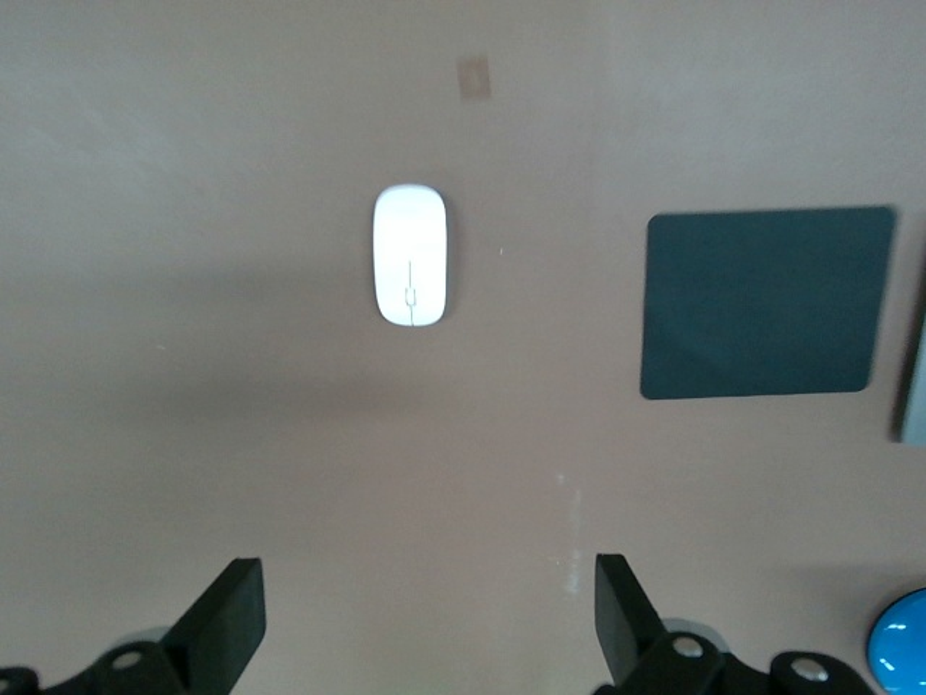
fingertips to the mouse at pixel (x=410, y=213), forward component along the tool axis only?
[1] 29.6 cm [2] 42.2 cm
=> [1] 29.6 cm
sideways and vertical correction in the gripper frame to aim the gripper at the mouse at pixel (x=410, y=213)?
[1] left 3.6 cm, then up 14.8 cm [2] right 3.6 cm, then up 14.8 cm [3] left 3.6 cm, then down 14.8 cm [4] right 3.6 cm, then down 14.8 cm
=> [1] left 3.6 cm, then up 14.8 cm
